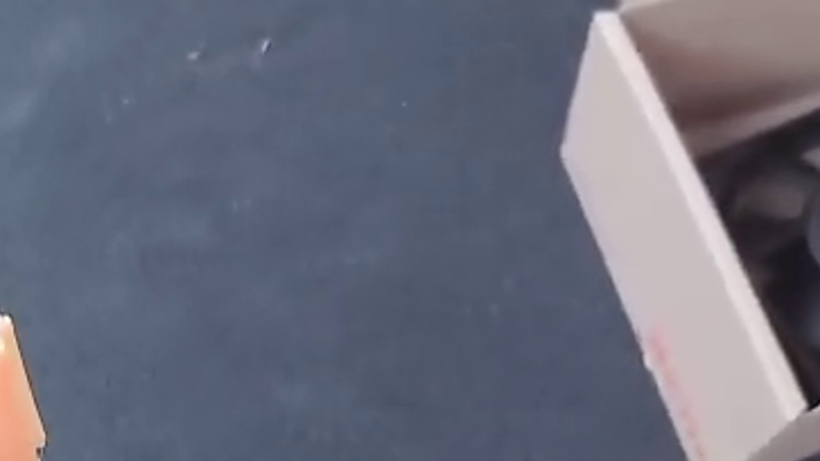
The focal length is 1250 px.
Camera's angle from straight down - 26 degrees
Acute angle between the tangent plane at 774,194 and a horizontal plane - 40 degrees
